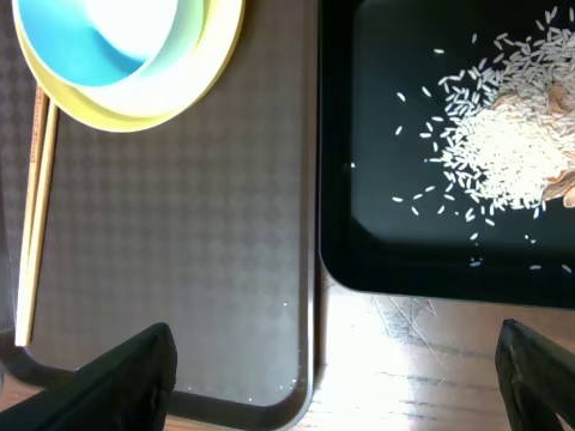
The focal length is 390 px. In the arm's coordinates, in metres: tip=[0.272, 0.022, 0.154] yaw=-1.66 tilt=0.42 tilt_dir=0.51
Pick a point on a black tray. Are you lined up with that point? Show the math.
Black tray: at (394, 252)
Spot straight below the gripper: (390, 246)
Error right in the image ≈ 0.002 m
Error up in the image ≈ -0.004 m
Image right, in the arm's axes = (cos(yaw), sin(yaw)) = (cos(-1.66), sin(-1.66)) = (-0.089, -0.996)
Image up, in the arm's axes = (-sin(yaw), cos(yaw)) = (0.996, -0.089)
Move = error right × image right + error up × image up = 0.002 × (-0.089, -0.996) + (-0.004) × (0.996, -0.089) = (-0.004, -0.002) m
Goal = tip + move = (0.272, 0.022) + (-0.004, -0.002) = (0.268, 0.020) m
Distance to move = √((-0.004)² + (-0.002)²) = 0.004 m
Lined up (within 0.02 m)? 0.004 < 0.02, so yes
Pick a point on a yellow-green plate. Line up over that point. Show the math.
Yellow-green plate: at (131, 121)
Spot straight below the gripper: (390, 246)
Error right in the image ≈ -0.187 m
Error up in the image ≈ 0.085 m
Image right, in the arm's axes = (cos(yaw), sin(yaw)) = (cos(-1.66), sin(-1.66)) = (-0.089, -0.996)
Image up, in the arm's axes = (-sin(yaw), cos(yaw)) = (0.996, -0.089)
Move = error right × image right + error up × image up = -0.187 × (-0.089, -0.996) + 0.085 × (0.996, -0.089) = (0.101, 0.179) m
Goal = tip + move = (0.272, 0.022) + (0.101, 0.179) = (0.373, 0.201) m
Distance to move = √(0.101² + 0.179²) = 0.206 m
Lined up before the move (within 0.02 m)? 0.206 ≥ 0.02, so no
